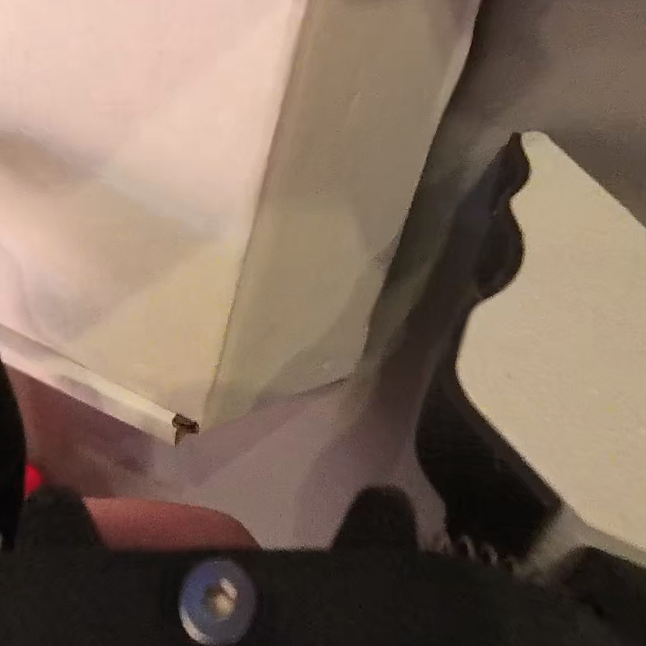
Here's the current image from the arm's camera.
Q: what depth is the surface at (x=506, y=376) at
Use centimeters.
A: Roughly 7.9 cm.
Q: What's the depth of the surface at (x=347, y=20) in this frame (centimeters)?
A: Roughly 9.3 cm.
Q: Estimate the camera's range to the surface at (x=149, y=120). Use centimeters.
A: Roughly 9.9 cm.
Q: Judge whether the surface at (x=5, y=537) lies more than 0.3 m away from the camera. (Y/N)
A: N.
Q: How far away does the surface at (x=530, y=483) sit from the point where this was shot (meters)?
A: Roughly 0.071 m.
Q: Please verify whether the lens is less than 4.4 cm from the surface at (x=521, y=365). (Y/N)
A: N.
